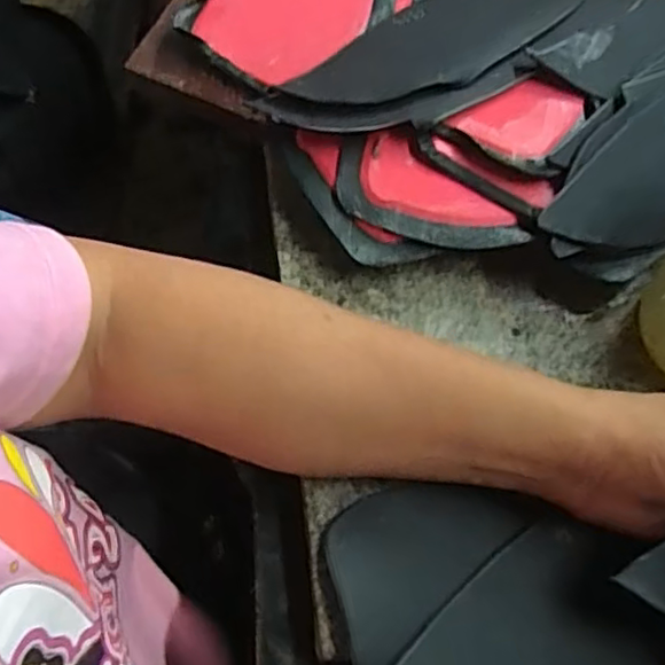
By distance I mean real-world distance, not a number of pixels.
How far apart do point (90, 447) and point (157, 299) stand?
146 millimetres

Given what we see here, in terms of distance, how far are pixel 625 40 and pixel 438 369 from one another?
0.702 ft

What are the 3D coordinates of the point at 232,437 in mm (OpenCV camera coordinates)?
(-48, 47, 326)

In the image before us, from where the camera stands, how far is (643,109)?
1.207ft

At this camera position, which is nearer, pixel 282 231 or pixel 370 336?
pixel 370 336

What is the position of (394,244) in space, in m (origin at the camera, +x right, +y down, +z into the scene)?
(0.029, -0.045, 0.366)

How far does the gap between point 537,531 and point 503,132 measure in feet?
0.636

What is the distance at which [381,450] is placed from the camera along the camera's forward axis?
1.041 ft

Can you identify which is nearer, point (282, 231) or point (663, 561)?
point (663, 561)

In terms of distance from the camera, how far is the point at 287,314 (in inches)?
12.36

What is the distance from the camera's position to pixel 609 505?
12.18 inches

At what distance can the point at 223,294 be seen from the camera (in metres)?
0.311

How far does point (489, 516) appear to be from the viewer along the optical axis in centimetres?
33.7

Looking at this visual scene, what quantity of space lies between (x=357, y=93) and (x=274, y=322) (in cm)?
13.8

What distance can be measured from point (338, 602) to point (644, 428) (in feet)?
0.478

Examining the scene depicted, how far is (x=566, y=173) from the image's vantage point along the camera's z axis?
362mm

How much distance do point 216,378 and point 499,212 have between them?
0.544ft

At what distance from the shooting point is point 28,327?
261 mm

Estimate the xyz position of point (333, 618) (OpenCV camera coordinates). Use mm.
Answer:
(-2, 124, 321)

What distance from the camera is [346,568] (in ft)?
1.068
